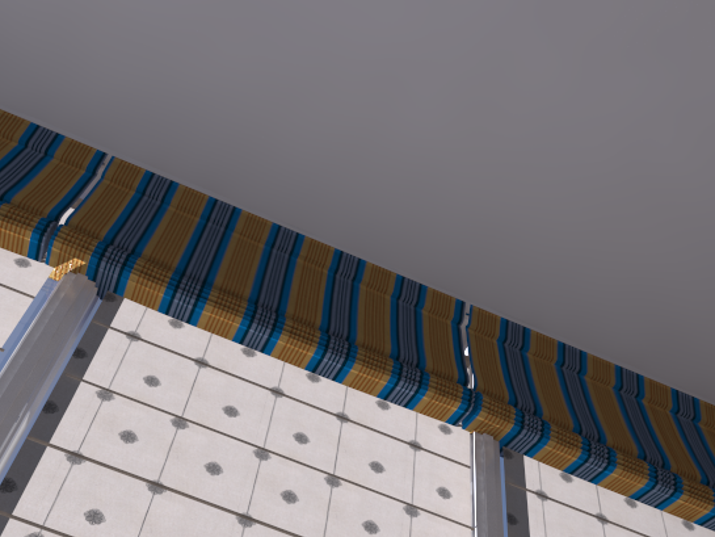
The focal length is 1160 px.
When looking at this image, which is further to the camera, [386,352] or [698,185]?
[698,185]

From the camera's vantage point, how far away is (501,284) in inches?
189

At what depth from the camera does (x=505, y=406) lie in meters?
4.08

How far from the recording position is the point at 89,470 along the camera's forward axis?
10.5 ft

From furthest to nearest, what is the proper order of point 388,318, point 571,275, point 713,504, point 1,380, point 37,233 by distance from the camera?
point 571,275 → point 388,318 → point 713,504 → point 37,233 → point 1,380

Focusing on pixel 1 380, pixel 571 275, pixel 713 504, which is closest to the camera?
pixel 1 380

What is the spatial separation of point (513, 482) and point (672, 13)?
196cm

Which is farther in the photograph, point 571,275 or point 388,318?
point 571,275

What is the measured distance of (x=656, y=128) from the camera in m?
4.66

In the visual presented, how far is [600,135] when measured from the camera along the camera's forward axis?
466 cm

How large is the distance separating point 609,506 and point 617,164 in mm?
1410

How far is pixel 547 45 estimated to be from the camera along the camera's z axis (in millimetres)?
4568

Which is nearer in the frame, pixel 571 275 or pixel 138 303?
pixel 138 303

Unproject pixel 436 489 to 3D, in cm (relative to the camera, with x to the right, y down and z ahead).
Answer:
(26, 72, 377)

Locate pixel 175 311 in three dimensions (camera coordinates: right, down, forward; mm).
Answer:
(-613, 147, 3948)

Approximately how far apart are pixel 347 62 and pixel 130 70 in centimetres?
84

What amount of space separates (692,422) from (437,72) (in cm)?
179

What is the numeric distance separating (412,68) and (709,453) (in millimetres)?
1923

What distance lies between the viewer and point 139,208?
440cm

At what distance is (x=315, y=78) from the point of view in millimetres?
4582

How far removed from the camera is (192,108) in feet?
15.1

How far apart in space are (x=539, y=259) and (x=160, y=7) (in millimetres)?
1806

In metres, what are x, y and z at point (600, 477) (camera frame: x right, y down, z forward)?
(0.87, 0.75, 4.12)
